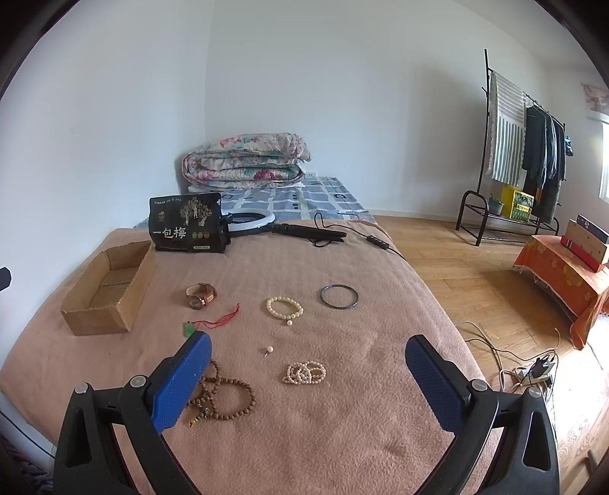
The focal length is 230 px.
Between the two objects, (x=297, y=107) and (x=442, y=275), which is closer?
(x=442, y=275)

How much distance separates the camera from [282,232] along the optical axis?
669 millimetres

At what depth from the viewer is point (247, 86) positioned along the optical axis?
1.324 metres

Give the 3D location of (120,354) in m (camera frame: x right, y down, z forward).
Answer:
(-0.300, 0.145, 0.269)

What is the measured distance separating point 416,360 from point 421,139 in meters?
2.032

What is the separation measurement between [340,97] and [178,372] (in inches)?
73.88

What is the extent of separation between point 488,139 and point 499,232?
39.45 inches

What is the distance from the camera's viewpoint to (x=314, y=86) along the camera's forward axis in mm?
1357

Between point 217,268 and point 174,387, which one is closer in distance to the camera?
point 174,387

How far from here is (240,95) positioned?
4.443ft

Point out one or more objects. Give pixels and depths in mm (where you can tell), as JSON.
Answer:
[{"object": "coiled pearl string", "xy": [304, 373]}, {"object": "small pearl pin", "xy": [268, 350], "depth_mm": 314}, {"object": "black snack bag", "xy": [186, 223], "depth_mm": 550}, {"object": "cream bead bracelet", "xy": [284, 307]}, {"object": "ring light", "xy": [251, 223]}, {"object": "clothes rack", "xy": [525, 152]}]

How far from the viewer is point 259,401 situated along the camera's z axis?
24.6cm

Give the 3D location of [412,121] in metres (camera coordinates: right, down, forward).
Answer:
(0.861, -1.157, 1.489)

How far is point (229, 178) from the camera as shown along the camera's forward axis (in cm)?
122.0

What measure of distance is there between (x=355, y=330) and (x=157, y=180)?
115.9 cm

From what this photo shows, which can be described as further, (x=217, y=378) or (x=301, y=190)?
(x=301, y=190)

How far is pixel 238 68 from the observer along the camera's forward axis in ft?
4.068

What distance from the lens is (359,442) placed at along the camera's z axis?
19.9 cm
